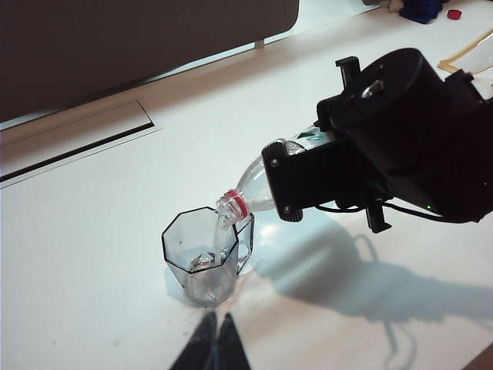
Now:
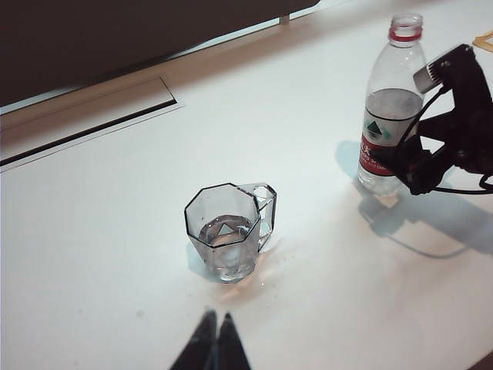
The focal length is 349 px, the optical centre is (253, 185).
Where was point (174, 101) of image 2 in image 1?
[151, 124]
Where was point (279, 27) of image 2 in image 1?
[254, 51]
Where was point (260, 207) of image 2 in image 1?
[238, 230]
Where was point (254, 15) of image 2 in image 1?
[229, 40]
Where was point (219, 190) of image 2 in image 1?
[196, 215]
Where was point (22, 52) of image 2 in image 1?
out of view
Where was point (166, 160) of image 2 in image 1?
[143, 184]
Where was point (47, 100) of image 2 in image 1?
[20, 125]
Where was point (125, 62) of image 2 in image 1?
[101, 86]
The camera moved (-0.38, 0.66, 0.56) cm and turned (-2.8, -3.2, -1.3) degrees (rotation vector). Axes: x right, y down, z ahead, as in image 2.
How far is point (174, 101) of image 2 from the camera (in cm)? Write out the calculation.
Same point in image 1: (151, 124)
Lens distortion: small
Corrected for the turn = (151, 124) rotated by (2.8, 3.2, 1.3) degrees = (173, 105)
Disparity in y = 105 − 101 = 4 px, too small to triangulate
Estimated depth ≈ 64.9 cm
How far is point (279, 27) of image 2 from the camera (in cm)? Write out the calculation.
Same point in image 1: (254, 51)
Lens distortion: small
Corrected for the turn = (254, 51) rotated by (2.8, 3.2, 1.3) degrees = (277, 31)
Disparity in y = 31 − 27 = 4 px, too small to triangulate
Estimated depth ≈ 79.7 cm
